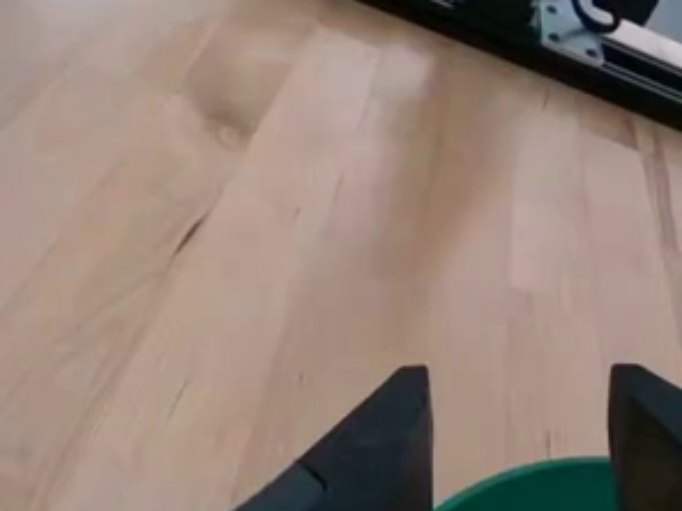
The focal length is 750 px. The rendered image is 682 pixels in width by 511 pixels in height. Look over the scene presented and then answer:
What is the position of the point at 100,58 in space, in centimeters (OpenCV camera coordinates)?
(-11.9, -9.9, 40.1)

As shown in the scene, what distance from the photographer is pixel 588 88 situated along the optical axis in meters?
0.54

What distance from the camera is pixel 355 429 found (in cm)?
8.3

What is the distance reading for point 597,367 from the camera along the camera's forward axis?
13.03 inches

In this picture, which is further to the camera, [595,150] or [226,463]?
[595,150]

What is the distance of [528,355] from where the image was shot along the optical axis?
1.064 ft

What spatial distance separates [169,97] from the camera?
39.3 cm

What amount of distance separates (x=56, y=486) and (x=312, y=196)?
0.590 ft

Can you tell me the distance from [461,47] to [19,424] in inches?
15.88

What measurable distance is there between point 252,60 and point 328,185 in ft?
0.36

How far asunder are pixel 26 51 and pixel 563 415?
307 millimetres

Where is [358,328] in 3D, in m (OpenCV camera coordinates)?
(0.008, 0.030, 0.309)

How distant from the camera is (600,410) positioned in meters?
0.31

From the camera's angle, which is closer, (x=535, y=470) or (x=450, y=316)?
(x=535, y=470)

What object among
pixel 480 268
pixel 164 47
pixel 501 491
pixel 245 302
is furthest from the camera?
pixel 164 47

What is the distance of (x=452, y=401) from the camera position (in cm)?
29.3

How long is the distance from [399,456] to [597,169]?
0.43m

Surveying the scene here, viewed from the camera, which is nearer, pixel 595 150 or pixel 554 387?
pixel 554 387

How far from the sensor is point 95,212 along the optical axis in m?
0.32

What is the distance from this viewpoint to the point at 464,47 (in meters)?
0.54

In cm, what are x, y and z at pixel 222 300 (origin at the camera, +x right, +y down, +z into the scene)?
(-4.5, 1.8, 30.2)

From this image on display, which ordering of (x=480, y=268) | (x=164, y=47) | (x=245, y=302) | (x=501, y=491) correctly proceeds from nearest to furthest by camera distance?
(x=501, y=491) → (x=245, y=302) → (x=480, y=268) → (x=164, y=47)

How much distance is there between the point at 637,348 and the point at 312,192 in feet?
0.57
